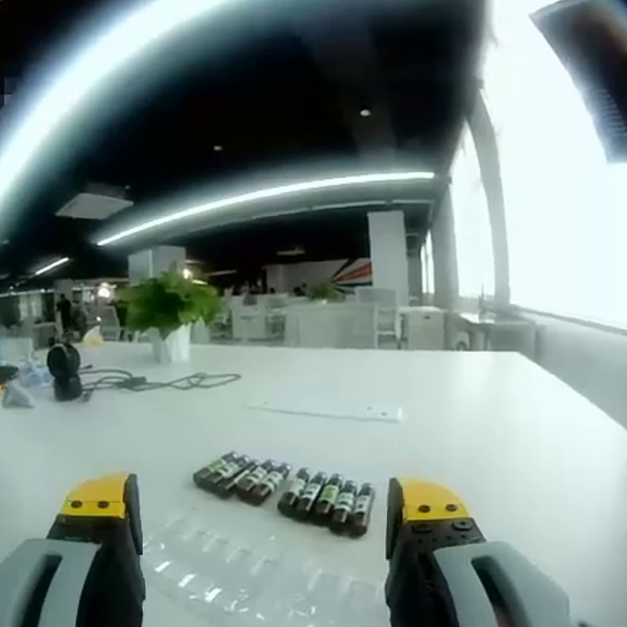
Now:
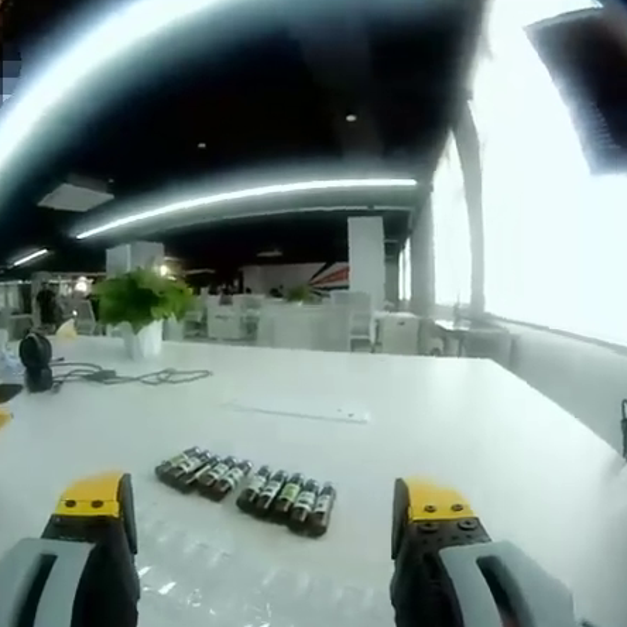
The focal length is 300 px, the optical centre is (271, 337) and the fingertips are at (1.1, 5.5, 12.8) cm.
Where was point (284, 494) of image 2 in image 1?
[324, 496]
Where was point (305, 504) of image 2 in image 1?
[345, 505]
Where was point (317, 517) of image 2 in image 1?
[357, 518]
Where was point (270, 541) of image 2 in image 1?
[312, 544]
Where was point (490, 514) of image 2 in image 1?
[505, 511]
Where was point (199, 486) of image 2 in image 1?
[239, 491]
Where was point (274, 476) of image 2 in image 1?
[313, 478]
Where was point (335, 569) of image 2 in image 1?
[375, 569]
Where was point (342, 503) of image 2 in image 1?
[381, 503]
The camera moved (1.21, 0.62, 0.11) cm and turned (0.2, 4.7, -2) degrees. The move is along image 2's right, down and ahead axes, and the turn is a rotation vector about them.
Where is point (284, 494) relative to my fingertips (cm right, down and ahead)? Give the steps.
In image 1: (324, 496)
Lens distortion: too large to triangulate
Estimated depth ~ 26.5 cm
Right of the camera ~ 1.3 cm
Down from the camera ~ 15.4 cm
Offset = (right, down, depth) - fingertips = (1.3, 15.4, 26.5) - (1.1, 5.5, 12.8) = (0.2, 9.9, 13.7) cm
Between the fingers? no
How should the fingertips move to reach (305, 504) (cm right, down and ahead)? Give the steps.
In image 1: (345, 505)
Lens distortion: too large to triangulate
Estimated depth ~ 24.8 cm
Right of the camera ~ 3.2 cm
Down from the camera ~ 15.6 cm
Offset = (right, down, depth) - fingertips = (3.2, 15.6, 24.8) - (1.1, 5.5, 12.8) = (2.1, 10.1, 12.0) cm
Between the fingers? no
